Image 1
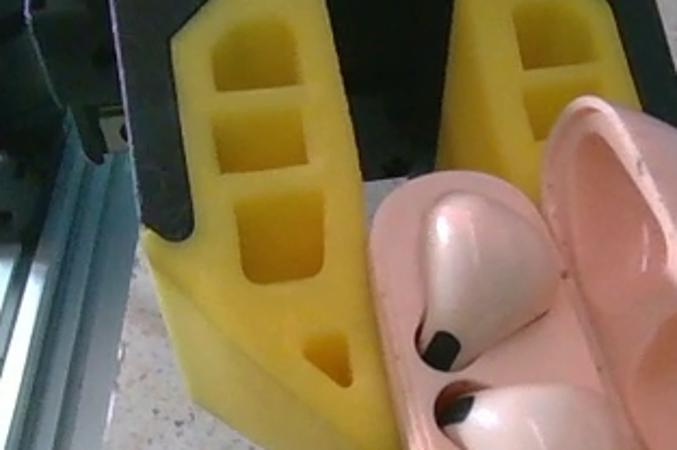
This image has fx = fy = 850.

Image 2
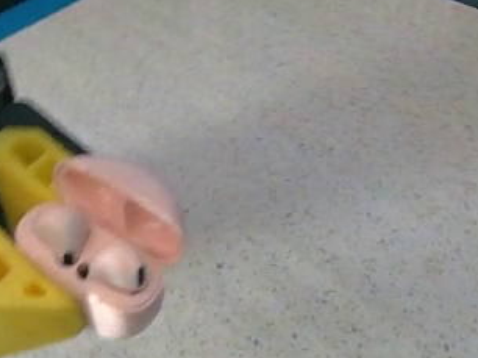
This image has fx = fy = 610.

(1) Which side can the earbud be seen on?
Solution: left
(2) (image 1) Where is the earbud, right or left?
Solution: right
